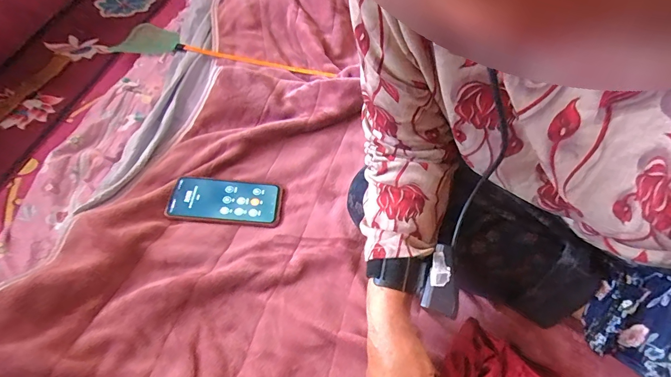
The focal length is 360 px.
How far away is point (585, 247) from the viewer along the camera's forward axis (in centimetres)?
41.6

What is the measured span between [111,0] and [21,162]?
535 millimetres

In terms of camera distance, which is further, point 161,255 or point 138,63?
point 138,63

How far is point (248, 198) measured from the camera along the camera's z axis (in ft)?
1.823

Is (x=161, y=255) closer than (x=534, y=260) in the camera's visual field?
No

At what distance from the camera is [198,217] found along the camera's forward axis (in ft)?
1.744

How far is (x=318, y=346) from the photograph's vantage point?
427mm

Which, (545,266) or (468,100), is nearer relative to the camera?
(468,100)

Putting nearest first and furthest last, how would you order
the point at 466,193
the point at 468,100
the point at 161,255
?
the point at 468,100
the point at 466,193
the point at 161,255

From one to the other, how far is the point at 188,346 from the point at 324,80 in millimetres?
509

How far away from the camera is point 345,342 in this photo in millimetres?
431

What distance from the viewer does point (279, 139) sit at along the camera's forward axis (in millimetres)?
641

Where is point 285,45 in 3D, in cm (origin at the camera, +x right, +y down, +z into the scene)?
(-11.3, -32.4, 81.0)

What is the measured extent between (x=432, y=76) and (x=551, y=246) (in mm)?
273

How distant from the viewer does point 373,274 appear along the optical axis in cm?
36.2

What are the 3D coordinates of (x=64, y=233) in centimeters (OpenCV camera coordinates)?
(-35.8, 6.0, 47.2)

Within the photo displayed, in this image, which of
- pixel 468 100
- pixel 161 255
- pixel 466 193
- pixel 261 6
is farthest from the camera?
pixel 261 6

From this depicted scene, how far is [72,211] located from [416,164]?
47.2 centimetres

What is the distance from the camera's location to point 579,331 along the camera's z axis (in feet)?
1.435

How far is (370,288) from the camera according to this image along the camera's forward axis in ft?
1.185

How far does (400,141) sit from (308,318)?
0.252 meters

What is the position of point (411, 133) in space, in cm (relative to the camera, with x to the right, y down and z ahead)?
(7.4, -5.4, 34.8)

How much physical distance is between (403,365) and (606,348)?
26.6 cm
